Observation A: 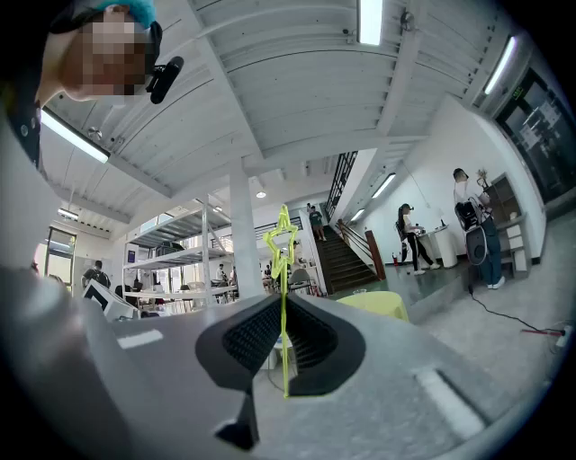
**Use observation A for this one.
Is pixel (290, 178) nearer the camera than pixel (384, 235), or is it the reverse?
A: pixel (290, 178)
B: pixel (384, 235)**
B

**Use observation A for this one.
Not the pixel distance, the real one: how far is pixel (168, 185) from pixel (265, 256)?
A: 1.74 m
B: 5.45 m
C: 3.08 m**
B

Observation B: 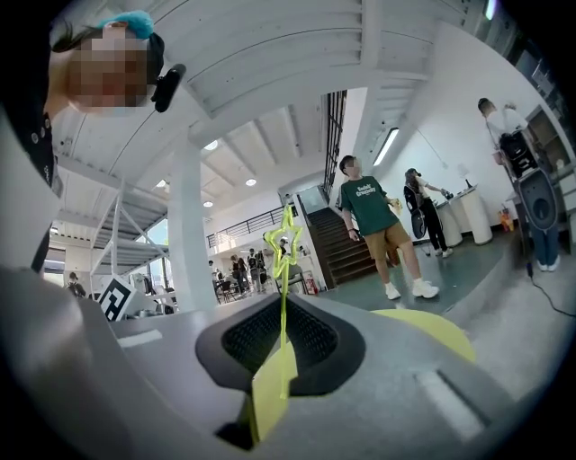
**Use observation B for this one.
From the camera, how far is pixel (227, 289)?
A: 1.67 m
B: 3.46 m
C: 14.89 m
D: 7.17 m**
B

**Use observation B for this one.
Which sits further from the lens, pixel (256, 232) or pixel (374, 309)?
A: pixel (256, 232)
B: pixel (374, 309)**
A

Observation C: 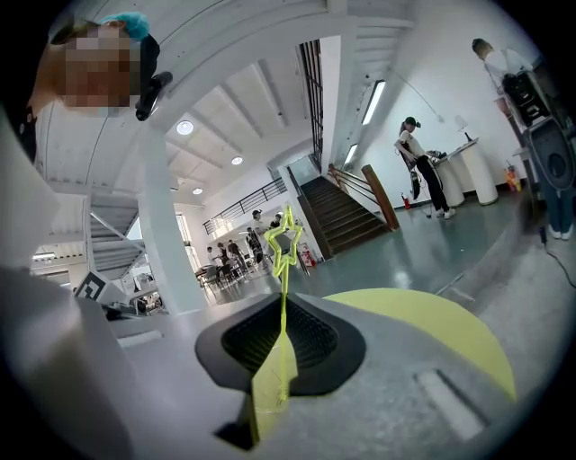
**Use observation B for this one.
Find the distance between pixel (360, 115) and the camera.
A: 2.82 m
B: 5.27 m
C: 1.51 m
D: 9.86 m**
C

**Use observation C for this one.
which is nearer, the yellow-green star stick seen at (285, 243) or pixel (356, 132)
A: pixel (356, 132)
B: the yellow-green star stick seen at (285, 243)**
B

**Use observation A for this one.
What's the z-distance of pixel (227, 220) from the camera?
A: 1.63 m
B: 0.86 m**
A

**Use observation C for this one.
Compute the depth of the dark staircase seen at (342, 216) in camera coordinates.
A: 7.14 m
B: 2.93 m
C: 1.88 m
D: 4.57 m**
B

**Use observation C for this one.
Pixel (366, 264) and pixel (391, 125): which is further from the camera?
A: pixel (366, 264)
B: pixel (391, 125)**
B

